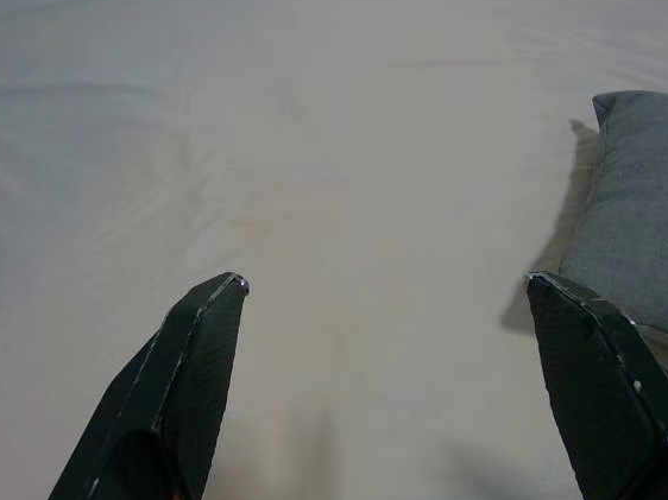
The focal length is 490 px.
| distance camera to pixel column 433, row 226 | 16.8 inches |
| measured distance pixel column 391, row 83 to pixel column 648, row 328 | 14.9 inches |
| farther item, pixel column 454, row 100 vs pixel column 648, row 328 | pixel column 454, row 100 |
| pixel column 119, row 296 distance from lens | 16.9 inches |
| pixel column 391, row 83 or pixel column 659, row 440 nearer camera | pixel column 659, row 440 |
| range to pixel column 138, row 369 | 3.0 inches |
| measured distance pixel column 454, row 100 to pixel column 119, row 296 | 15.7 inches |
